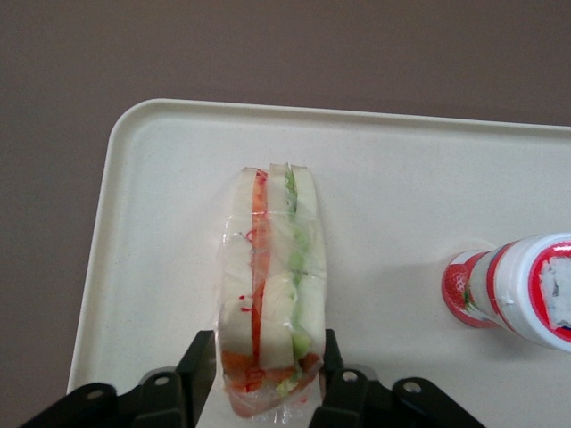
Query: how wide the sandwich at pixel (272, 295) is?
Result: 43 millimeters
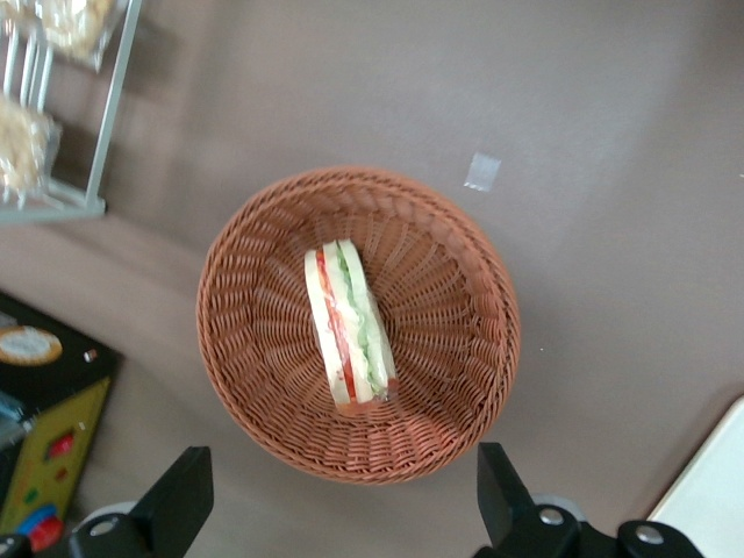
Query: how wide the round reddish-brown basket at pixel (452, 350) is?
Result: 293 millimeters
